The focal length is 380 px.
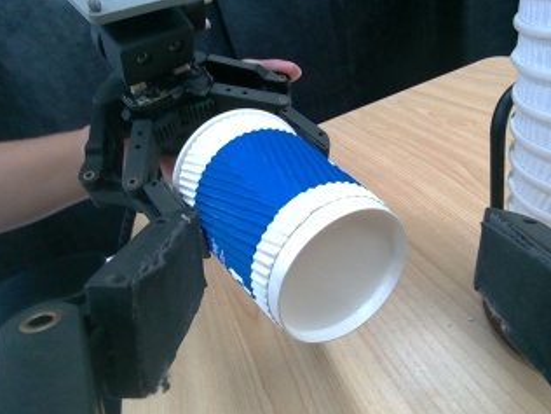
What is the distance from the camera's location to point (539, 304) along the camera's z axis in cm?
6.9

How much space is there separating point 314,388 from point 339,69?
1.240m

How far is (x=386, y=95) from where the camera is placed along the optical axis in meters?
1.396

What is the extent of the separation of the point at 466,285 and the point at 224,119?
18.6cm

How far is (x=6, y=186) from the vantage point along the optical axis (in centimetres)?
32.4

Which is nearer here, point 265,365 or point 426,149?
point 265,365

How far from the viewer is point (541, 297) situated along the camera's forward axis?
2.68 inches

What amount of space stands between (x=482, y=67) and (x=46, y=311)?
25.55 inches

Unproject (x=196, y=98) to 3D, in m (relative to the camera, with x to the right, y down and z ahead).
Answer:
(-0.044, -0.060, 0.215)

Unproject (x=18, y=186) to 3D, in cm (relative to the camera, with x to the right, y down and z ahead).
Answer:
(-20.8, -1.7, 32.4)

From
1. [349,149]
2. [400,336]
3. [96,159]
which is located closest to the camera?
[96,159]

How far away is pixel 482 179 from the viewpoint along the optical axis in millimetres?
329

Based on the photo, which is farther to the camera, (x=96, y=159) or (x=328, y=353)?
(x=328, y=353)

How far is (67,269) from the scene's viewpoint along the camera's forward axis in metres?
0.440

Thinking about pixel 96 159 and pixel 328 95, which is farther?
pixel 328 95

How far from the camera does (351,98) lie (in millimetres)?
1361

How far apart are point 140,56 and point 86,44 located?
0.975 metres

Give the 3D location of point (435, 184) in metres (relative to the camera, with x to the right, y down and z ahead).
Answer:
(0.150, -0.021, 0.344)

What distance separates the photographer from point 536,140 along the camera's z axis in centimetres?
14.1

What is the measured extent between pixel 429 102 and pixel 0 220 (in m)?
0.499

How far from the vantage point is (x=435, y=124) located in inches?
17.49

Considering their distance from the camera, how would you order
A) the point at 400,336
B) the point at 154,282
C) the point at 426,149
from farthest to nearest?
the point at 426,149 > the point at 400,336 > the point at 154,282

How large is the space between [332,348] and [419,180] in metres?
0.195
